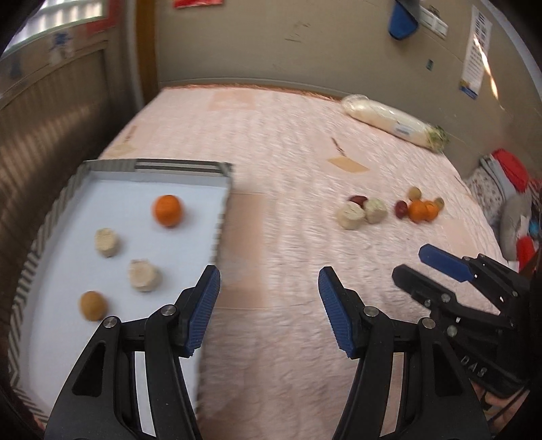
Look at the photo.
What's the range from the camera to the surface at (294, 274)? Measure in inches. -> about 7.5in
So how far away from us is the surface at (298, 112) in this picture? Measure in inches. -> about 16.5in
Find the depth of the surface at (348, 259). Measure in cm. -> about 20.6cm
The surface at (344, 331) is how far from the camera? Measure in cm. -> about 7.1cm
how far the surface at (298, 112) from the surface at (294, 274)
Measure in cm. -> about 37.5cm
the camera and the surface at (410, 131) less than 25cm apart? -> no
